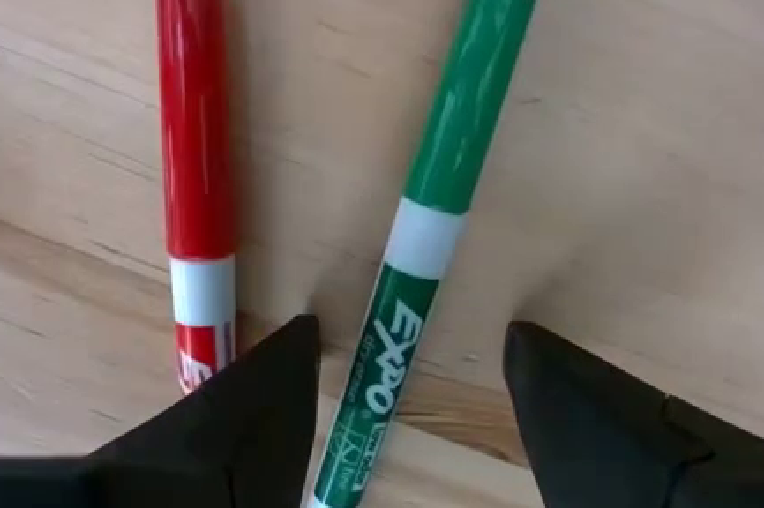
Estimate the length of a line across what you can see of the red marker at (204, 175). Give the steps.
Real size ≈ 1.1 cm
Endpoints: (162, 177), (232, 174)
Apparent size = √((232 − 162)² + (177 − 174)²) = 70 px
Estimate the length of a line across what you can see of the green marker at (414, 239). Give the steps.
Real size ≈ 1.0 cm
Endpoints: (390, 232), (452, 252)
Apparent size = √((452 − 390)² + (252 − 232)²) = 65 px
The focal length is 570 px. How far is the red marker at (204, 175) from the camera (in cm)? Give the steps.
Depth = focal length × real size ÷ apparent size = 570 × 1.1 ÷ 70 = 9.0 cm
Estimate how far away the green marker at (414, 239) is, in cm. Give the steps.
Depth = focal length × real size ÷ apparent size = 570 × 1.0 ÷ 65 = 8.8 cm
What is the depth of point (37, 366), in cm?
10.6
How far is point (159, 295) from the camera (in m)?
0.102
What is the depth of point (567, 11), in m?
0.089
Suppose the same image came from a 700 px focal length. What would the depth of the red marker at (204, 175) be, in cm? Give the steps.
Depth = focal length × real size ÷ apparent size = 700 × 1.1 ÷ 70 = 11.0 cm
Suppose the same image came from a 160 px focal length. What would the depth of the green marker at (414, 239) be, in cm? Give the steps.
Depth = focal length × real size ÷ apparent size = 160 × 1.0 ÷ 65 = 2.5 cm
